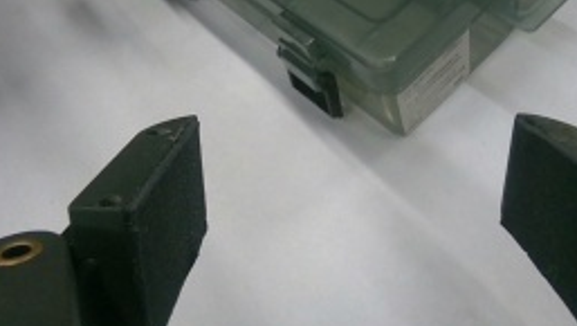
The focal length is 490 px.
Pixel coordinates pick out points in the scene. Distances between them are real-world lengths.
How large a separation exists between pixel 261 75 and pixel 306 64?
0.048m

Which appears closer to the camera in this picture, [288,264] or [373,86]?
[373,86]

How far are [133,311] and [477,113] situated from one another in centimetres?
14.1

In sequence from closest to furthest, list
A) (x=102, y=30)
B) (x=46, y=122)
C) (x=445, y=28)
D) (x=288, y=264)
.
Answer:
(x=445, y=28) < (x=288, y=264) < (x=46, y=122) < (x=102, y=30)

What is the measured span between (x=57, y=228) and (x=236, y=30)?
0.392 ft

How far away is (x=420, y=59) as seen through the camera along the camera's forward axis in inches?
5.76

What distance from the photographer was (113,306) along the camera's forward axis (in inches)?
2.99

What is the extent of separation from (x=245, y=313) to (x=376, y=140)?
7.8 centimetres

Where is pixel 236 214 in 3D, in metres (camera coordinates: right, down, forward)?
(-0.019, 0.020, 0.188)

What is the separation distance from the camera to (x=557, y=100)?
0.547 feet

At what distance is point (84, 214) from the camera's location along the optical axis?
0.071m

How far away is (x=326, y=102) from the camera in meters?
0.184

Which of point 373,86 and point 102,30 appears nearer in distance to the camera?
point 373,86

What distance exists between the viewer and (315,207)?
178 millimetres

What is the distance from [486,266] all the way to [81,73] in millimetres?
216

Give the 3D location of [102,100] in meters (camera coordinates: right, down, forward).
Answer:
(-0.091, -0.031, 0.244)

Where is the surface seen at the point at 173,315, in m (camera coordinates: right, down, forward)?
(-0.041, 0.055, 0.178)

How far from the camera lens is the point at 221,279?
0.584 feet

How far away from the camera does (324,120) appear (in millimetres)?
195

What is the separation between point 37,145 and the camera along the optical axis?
9.63 inches

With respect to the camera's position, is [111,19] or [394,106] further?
[111,19]

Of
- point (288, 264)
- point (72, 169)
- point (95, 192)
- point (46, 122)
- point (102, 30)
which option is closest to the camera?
point (95, 192)

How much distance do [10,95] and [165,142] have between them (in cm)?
22.1
